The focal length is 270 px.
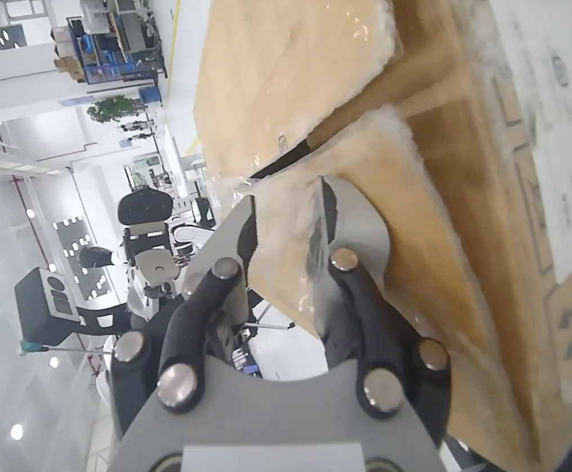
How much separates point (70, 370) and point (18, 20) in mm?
7446

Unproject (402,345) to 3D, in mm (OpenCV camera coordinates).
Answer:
(30, 29, 74)

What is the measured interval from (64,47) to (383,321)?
670.6 centimetres

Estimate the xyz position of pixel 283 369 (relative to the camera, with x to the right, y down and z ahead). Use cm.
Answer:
(-6.3, 177.4, 380.9)

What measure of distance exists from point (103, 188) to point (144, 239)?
296.78 inches

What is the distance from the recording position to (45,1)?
381.2 cm

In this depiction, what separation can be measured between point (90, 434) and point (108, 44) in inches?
326.50

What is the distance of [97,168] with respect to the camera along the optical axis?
6.187 meters

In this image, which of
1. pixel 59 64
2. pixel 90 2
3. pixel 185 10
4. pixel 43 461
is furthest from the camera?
pixel 43 461

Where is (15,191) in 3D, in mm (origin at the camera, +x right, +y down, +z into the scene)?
(-6341, -984, 5915)

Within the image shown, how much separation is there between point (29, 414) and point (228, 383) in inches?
305.61

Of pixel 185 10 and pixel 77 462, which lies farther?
pixel 77 462

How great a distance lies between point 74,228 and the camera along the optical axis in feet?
20.906

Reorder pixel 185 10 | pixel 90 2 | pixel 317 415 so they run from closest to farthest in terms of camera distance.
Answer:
pixel 317 415, pixel 185 10, pixel 90 2

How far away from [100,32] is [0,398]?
21.569 feet

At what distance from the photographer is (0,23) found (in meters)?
3.995

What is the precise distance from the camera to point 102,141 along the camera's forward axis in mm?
6072

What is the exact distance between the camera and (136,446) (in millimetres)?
56

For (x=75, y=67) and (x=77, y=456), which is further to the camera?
(x=77, y=456)

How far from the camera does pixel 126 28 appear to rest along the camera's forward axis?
13.028ft

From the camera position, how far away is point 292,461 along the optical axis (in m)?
0.055

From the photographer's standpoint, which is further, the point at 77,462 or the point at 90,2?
the point at 77,462

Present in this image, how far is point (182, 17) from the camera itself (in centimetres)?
262.1
